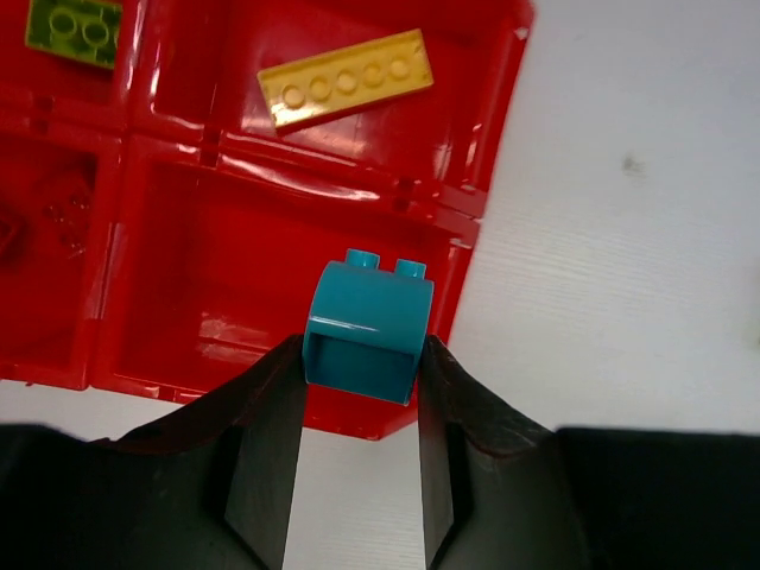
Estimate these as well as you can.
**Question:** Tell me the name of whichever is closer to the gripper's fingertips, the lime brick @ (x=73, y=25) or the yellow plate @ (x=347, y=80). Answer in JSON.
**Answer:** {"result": "yellow plate"}

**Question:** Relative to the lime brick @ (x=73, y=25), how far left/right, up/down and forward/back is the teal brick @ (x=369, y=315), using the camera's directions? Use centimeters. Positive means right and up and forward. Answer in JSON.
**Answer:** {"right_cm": 15, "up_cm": -14, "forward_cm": -10}

